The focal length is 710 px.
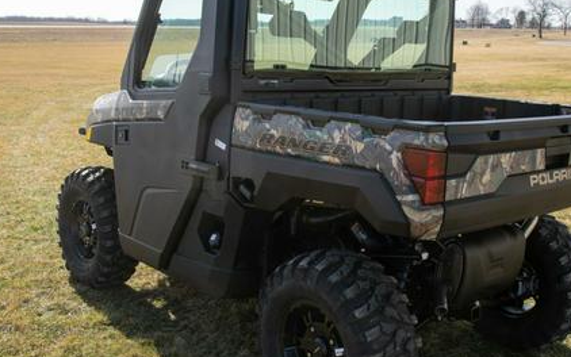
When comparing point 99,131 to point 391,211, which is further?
point 99,131

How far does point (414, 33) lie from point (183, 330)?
2.45 metres

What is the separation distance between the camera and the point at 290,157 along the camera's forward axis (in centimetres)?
344

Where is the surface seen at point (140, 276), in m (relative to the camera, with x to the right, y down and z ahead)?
(-1.14, 0.77, 5.74)

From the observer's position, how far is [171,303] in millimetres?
5184

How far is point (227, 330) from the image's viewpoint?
4680mm

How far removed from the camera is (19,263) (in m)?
6.17

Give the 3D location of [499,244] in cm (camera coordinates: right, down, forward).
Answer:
(113, 35, 366)

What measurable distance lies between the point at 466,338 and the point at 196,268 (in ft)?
5.93

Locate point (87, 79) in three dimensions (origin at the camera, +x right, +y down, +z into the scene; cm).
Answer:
(-717, -362, 2674)

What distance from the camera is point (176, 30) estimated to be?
4271 mm

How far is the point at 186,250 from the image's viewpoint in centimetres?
429

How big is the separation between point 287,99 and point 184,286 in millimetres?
2086

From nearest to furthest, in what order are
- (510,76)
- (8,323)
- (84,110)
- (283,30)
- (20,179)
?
(283,30)
(8,323)
(20,179)
(84,110)
(510,76)

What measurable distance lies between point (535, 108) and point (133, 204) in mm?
2642

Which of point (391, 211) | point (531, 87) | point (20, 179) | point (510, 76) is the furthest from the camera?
point (510, 76)

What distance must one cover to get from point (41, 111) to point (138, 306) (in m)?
13.1

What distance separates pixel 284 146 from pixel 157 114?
1.18 metres

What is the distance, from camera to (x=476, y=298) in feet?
12.2

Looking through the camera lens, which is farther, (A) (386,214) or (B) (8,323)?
(B) (8,323)

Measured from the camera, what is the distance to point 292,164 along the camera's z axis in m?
3.42

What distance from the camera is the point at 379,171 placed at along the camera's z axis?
3.01m

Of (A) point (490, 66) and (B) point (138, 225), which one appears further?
(A) point (490, 66)
